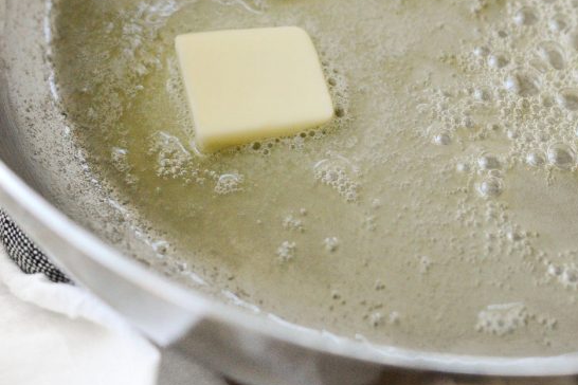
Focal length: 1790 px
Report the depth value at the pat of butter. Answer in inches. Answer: 15.6
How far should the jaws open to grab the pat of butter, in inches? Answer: 1.3
